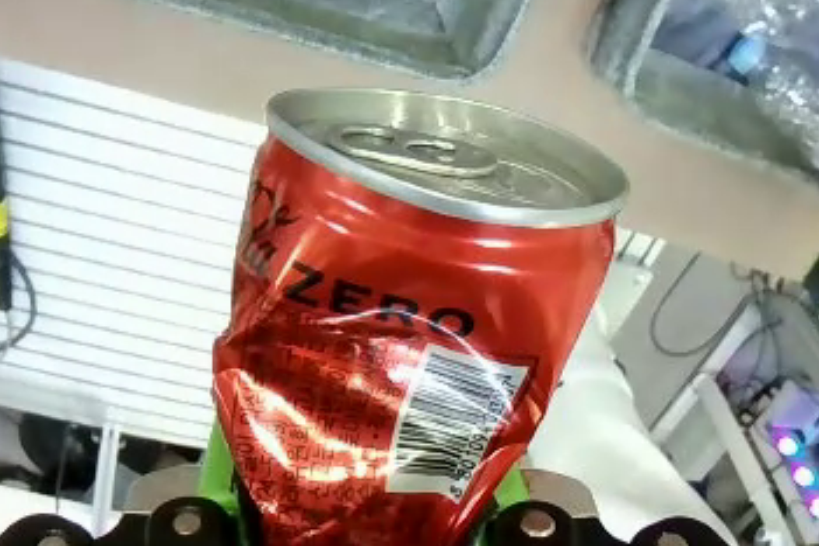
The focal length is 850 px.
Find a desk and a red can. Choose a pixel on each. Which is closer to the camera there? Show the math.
Desk: pixel (29, 38), depth ≈ 56.5 cm
Red can: pixel (400, 388), depth ≈ 10.6 cm
Comparison: 10.6 < 56.5
Closer: red can
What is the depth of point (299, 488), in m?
0.111
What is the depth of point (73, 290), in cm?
86.1
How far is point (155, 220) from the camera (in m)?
0.827
